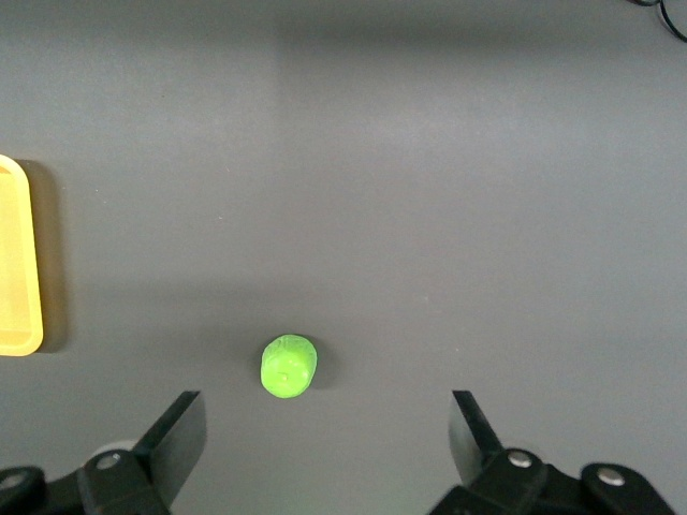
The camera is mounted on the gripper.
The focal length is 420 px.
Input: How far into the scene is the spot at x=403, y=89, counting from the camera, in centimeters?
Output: 51.0
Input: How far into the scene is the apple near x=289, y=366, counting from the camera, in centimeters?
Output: 50.9
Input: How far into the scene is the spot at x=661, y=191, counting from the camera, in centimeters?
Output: 53.0
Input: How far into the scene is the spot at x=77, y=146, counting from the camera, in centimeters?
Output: 52.8
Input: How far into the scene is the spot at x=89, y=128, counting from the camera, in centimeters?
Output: 52.4
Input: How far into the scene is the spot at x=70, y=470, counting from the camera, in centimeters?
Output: 62.2
